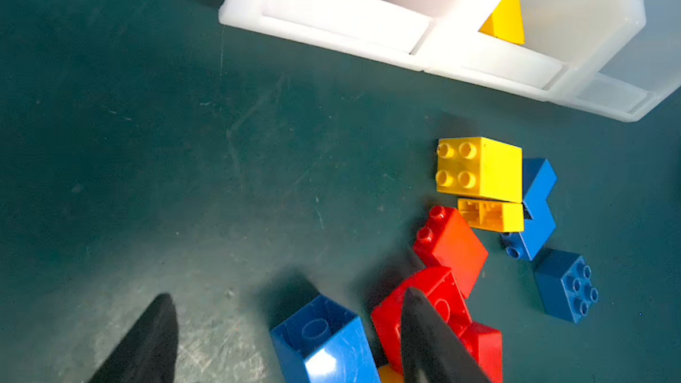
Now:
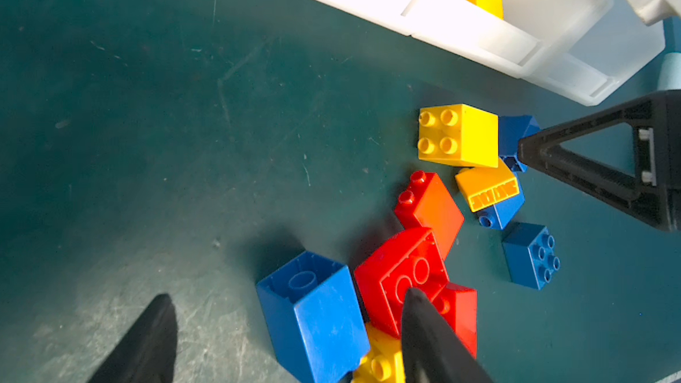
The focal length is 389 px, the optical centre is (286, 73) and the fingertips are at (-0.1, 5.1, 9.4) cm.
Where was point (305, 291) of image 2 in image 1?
[317, 342]
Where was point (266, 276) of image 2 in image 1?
[280, 322]
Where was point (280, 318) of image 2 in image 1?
[294, 370]
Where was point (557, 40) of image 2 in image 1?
[585, 62]
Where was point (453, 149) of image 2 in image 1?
[472, 183]
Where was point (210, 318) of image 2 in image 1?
[225, 367]
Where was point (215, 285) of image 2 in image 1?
[230, 334]
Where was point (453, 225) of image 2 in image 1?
[476, 260]
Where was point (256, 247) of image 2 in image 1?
[270, 294]
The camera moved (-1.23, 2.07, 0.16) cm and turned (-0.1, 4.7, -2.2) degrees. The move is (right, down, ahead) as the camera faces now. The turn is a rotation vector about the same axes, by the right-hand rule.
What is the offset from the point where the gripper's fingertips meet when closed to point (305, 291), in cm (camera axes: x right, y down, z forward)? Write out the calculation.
Same point in image 1: (317, 342)
Lens distortion: small, but non-square pixels can throw off triangulation
Depth by eye ≈ 16.3 cm
Right of the camera ≈ 0.8 cm
Down from the camera ≈ 8.5 cm
From the fingertips = (right, down, depth) - fingertips = (0.8, 8.5, 16.3) - (-0.1, 5.1, 9.4) = (0.9, 3.4, 6.9) cm
Between the fingers? no
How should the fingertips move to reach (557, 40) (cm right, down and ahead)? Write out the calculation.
Same point in image 1: (585, 62)
Lens distortion: small
Corrected for the turn = (585, 62) rotated by (0.1, -4.7, 2.2) degrees = (537, 72)
Parallax in y = 72 - 40 = 32 px
Pixels from centre = 72 - 73 = -1 px
Depth = (focal length × move down - pixels from centre × move ahead) / parallax = (389 × 2.07 - (-1) × 0.16) / 32 = (805.23 - (-0.16)) / 32 = 805.39 / 32 = 25.2 cm
Right of the camera = (x - centre x) × depth / focal length = (557 - 286) × 25.2 / 389 = 17.6 cm
Down from the camera = (y - centre y) × depth / focal length = (40 - 73) × 25.2 / 389 = -2.1 cm
From the fingertips = (right, down, depth) - fingertips = (17.6, -2.1, 25.2) - (-0.1, 5.1, 9.4) = (17.7, -7.2, 15.8) cm
Between the fingers? no
